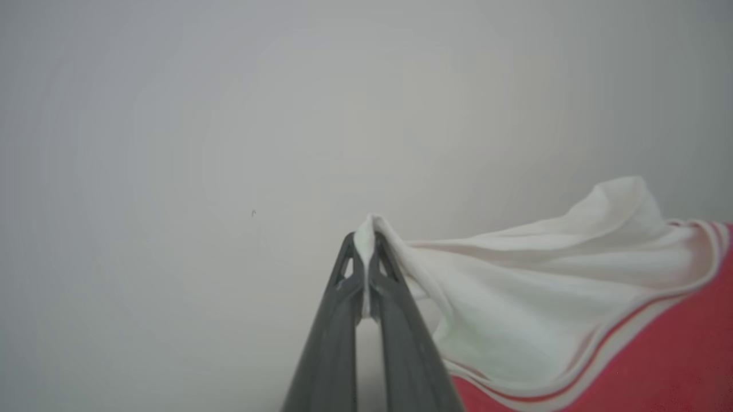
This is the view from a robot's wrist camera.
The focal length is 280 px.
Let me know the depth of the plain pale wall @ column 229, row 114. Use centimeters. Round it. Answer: 39 centimeters
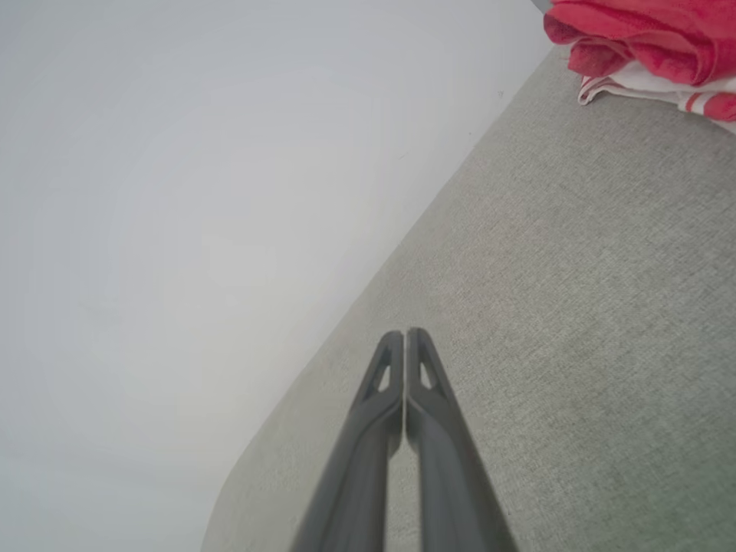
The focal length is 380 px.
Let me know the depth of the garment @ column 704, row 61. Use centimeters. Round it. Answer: 14 centimeters
